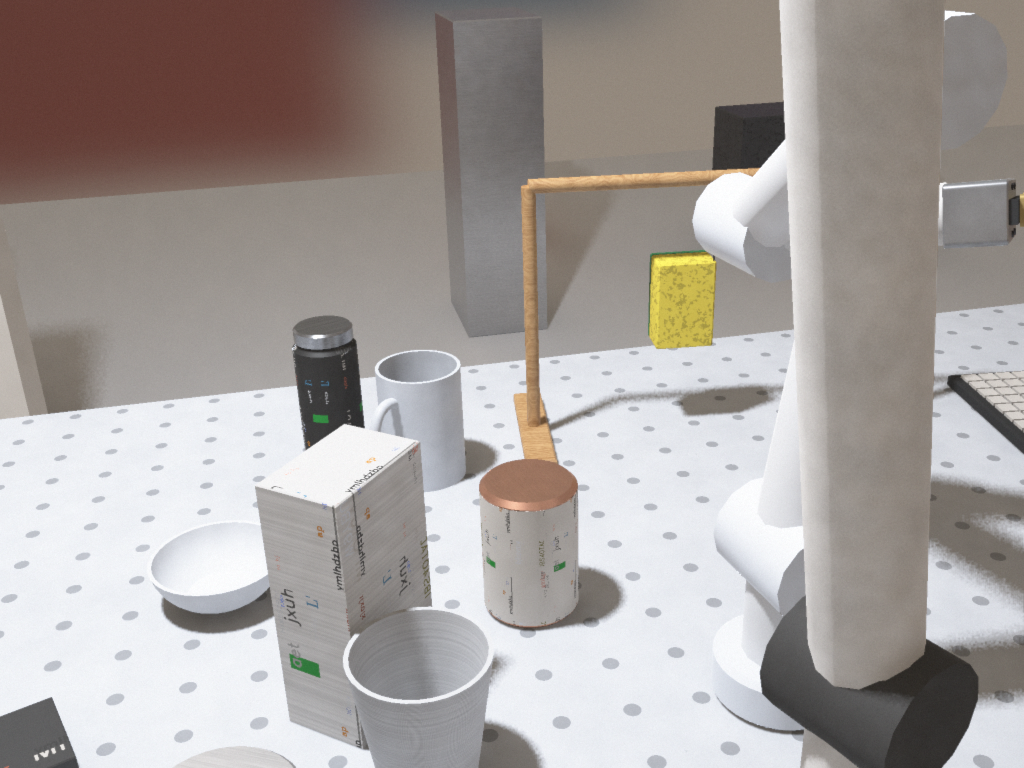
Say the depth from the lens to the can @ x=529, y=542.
30.2 in.
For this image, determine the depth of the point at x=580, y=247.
157.2 in.
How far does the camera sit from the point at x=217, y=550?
34.8 in.
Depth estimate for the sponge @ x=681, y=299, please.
41.1 in.
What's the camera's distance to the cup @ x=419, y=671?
27.0 in.
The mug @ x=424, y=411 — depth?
37.8 in.
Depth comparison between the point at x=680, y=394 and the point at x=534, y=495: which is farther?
The point at x=680, y=394.
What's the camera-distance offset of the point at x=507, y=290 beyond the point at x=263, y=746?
96.6 in.
